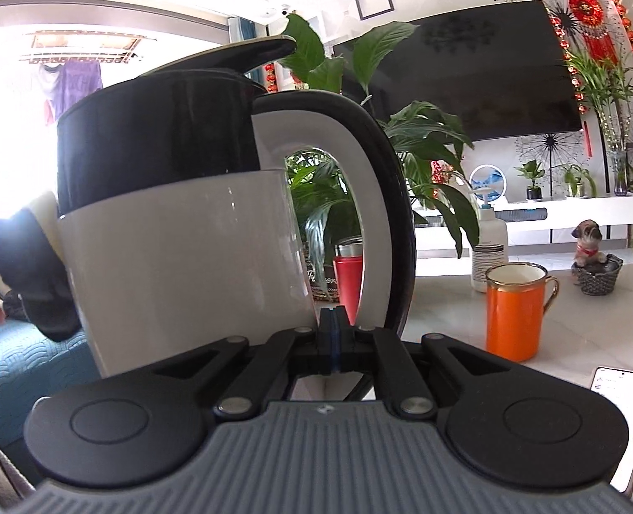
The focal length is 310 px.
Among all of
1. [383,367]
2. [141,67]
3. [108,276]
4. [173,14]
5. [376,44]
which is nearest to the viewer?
[383,367]

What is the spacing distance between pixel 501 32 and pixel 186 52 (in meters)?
2.962

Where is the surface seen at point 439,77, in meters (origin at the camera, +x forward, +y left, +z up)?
(1.816, -0.857, 1.255)

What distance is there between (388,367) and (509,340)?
0.331 m

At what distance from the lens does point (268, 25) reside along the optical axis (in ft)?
8.227

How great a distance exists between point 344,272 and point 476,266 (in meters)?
0.299

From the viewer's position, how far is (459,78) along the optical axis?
173.5 centimetres

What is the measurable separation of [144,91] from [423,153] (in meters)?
0.444

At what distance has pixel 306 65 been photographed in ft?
1.376

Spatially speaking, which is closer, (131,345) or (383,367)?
(383,367)

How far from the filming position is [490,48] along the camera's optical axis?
1.525 meters

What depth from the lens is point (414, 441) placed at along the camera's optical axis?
0.045 m

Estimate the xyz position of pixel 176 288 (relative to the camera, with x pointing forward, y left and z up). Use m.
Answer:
(0.095, 0.046, -0.010)

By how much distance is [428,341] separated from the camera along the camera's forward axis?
0.285 ft

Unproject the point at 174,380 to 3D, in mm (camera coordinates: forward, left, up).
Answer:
(64, 33, -29)

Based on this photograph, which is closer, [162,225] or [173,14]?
[162,225]

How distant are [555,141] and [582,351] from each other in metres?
1.923

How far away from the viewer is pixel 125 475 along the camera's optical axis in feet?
0.111

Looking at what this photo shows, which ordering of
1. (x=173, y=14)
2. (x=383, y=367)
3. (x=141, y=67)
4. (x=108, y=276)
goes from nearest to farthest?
(x=383, y=367), (x=108, y=276), (x=173, y=14), (x=141, y=67)

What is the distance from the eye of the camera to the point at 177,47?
2.463 m

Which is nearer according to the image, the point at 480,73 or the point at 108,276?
the point at 108,276

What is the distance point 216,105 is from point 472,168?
6.890ft

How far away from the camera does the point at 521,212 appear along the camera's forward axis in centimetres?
154.0
